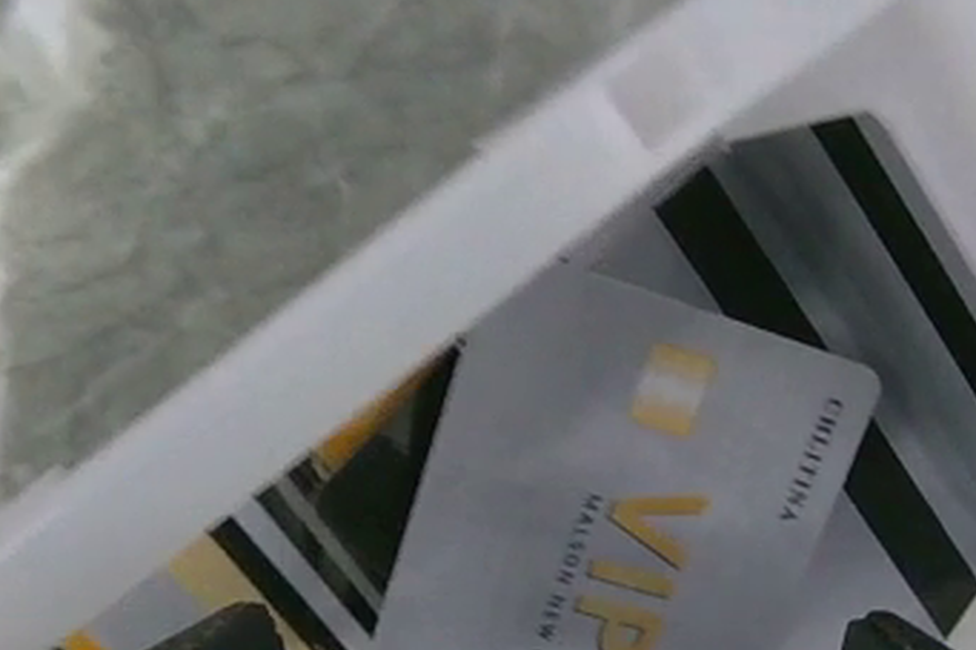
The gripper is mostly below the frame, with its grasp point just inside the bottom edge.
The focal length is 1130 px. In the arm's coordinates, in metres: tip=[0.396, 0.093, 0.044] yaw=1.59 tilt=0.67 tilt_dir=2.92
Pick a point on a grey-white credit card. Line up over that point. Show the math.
Grey-white credit card: pixel (642, 453)
Spot straight below the gripper: (568, 601)
Offset right in the image ≈ 0.010 m
Offset up in the image ≈ 0.021 m
Image right, in the arm's axes = (cos(yaw), sin(yaw)) = (cos(1.59), sin(1.59)) = (-0.019, 1.000)
Image up, in the arm's axes = (-sin(yaw), cos(yaw)) = (-1.000, -0.019)
Move = offset right × image right + offset up × image up = 0.010 × (-0.019, 1.000) + 0.021 × (-1.000, -0.019) = (-0.021, 0.010) m
Goal = tip + move = (0.396, 0.093) + (-0.021, 0.010) = (0.375, 0.103) m
Length of the move = √((-0.021)² + 0.010²) = 0.023 m
Lined up before moving (within 0.02 m)? 0.023 ≥ 0.02, so no
